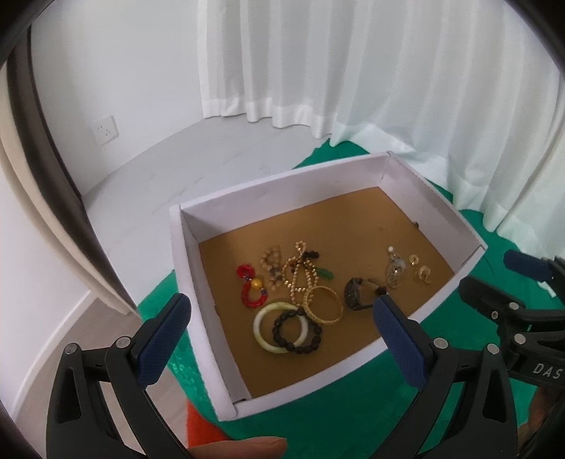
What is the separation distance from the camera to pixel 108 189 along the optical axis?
0.524 meters

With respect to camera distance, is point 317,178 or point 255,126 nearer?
point 317,178

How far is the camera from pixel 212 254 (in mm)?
376

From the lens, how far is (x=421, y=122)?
1.475ft

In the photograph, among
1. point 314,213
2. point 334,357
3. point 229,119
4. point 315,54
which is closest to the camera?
point 334,357

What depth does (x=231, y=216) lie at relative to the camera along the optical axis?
384 mm

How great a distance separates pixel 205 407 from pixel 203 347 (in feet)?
0.418

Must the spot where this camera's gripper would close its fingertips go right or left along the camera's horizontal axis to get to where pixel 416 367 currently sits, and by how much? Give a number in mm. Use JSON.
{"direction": "right", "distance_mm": 51}

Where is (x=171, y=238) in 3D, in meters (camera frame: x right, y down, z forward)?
(-0.151, 0.006, 0.276)

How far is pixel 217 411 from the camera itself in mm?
144

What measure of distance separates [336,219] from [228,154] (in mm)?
389

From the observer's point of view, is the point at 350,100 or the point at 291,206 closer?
the point at 291,206

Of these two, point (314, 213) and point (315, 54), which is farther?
point (315, 54)

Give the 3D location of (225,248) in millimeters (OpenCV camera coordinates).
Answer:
(-99, 27, 384)

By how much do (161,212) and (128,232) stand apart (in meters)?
0.096

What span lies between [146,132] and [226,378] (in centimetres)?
83.4

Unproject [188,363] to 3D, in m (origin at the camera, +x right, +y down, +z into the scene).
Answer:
(-0.132, 0.186, 0.252)

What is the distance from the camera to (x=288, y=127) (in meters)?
0.751

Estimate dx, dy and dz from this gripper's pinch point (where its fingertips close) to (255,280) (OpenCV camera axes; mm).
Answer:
(-39, 38, 200)

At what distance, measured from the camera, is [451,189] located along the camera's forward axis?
48.0 centimetres

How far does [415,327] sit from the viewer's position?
0.072 meters

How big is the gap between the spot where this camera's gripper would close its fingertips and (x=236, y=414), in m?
0.137

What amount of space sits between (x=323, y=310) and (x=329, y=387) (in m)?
0.119

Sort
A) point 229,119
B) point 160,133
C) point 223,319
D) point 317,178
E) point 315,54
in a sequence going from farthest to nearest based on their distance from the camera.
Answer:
point 229,119 → point 160,133 → point 315,54 → point 317,178 → point 223,319

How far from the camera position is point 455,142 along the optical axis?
417 mm

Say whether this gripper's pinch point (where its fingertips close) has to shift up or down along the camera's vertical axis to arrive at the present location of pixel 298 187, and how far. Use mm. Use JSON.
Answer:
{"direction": "up", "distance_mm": 122}

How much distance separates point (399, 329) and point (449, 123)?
63.0 cm
